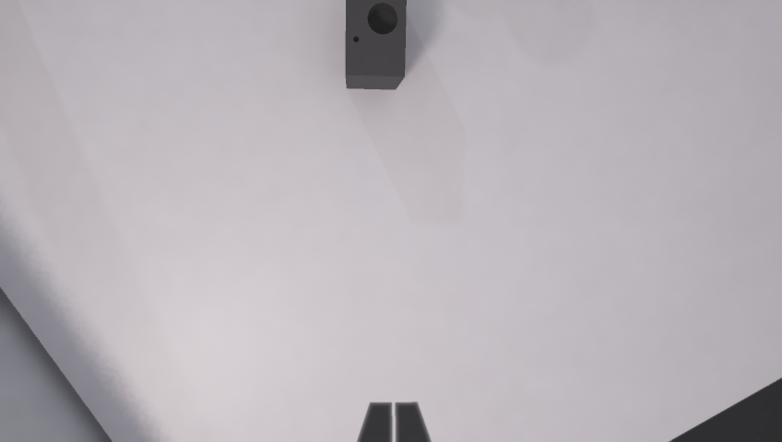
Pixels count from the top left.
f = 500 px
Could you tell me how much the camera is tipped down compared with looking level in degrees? 81°
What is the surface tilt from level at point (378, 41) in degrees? 0°
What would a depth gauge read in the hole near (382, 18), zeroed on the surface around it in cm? 1.6 centimetres
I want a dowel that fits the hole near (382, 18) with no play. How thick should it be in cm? 2.1 centimetres
